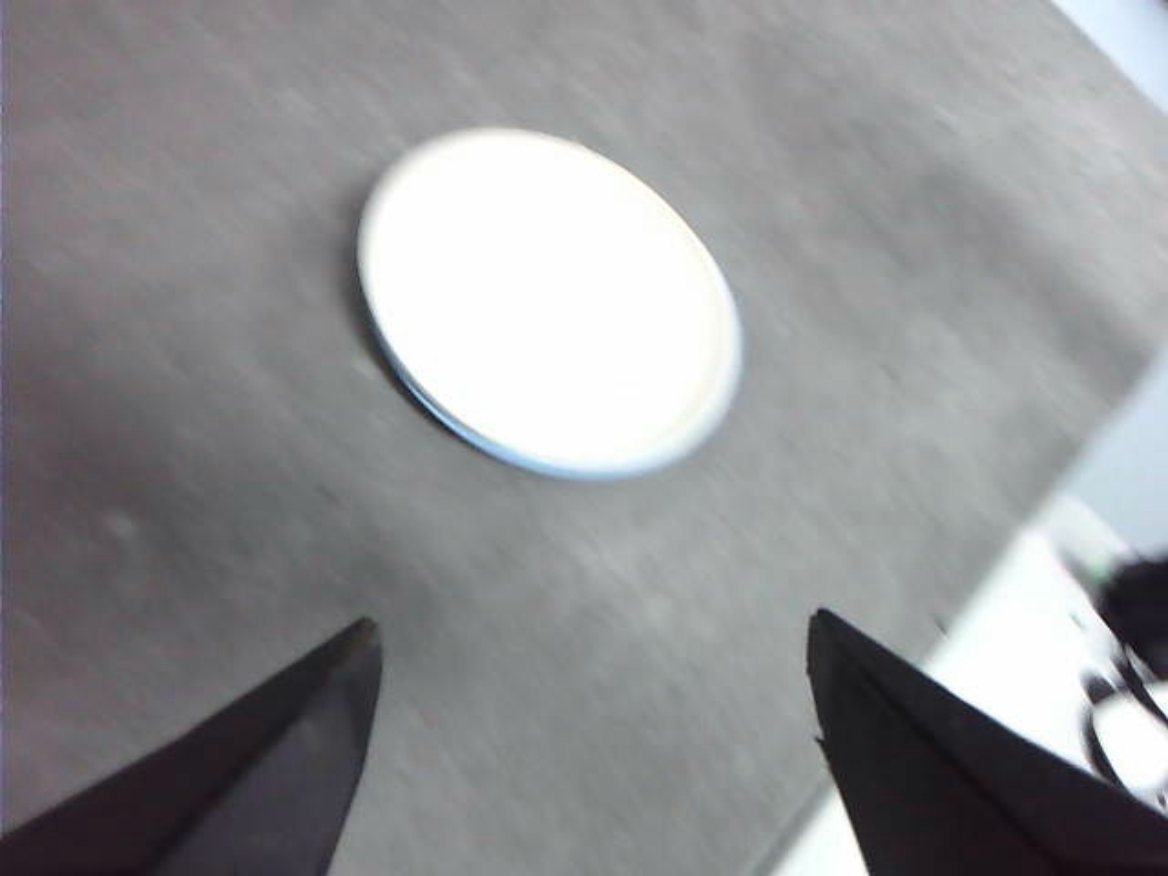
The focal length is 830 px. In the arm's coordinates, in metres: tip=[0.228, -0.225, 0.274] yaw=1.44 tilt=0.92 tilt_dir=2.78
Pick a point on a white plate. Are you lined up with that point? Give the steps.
White plate: at (553, 311)
Spot straight below the gripper: (420, 823)
Error right in the image ~ 0.043 m
Error up in the image ~ 0.258 m
Image right, in the arm's axes = (cos(yaw), sin(yaw)) = (cos(1.44), sin(1.44)) = (0.130, 0.991)
Image up, in the arm's axes = (-sin(yaw), cos(yaw)) = (-0.991, 0.130)
Move = error right * image right + error up * image up = 0.043 * (0.130, 0.991) + 0.258 * (-0.991, 0.130) = (-0.250, 0.076) m
Goal = tip + move = (0.228, -0.225) + (-0.250, 0.076) = (-0.022, -0.149) m
Distance to move = sqrt((-0.250)**2 + 0.076**2) = 0.261 m
Lined up (within 0.02 m)? 0.261 >= 0.02, so no
